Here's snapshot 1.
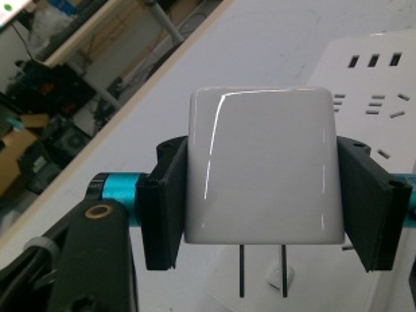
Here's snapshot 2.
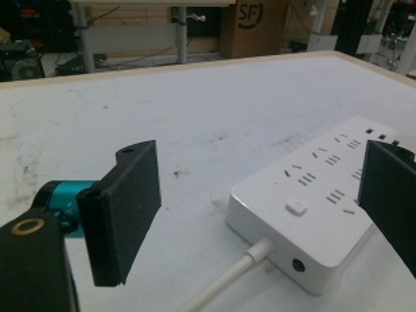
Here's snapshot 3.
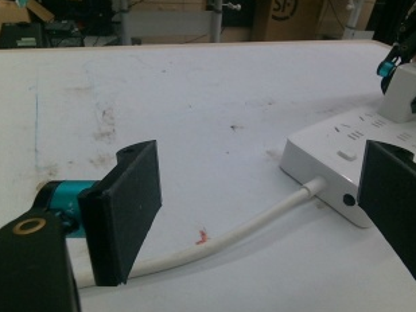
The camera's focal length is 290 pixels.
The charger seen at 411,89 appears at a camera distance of 25.2cm.
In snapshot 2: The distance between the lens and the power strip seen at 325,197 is 20.8cm.
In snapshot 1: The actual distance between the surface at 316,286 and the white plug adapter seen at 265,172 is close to 8.9cm.
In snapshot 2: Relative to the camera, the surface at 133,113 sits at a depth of 35.7cm.
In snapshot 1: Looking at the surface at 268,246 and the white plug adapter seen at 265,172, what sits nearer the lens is the white plug adapter seen at 265,172.
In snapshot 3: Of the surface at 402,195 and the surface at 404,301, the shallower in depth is the surface at 402,195.
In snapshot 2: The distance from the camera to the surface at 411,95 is 46.4cm.
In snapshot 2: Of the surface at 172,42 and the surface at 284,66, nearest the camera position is the surface at 284,66.
